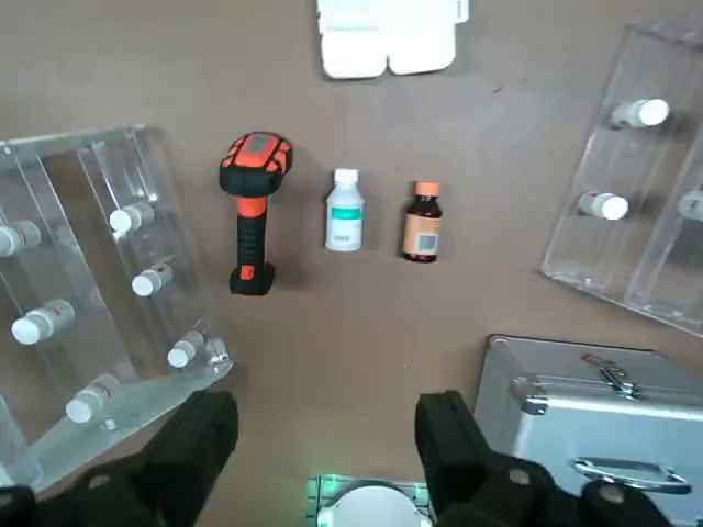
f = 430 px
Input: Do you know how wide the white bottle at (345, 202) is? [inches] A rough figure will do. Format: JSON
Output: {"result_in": 2}
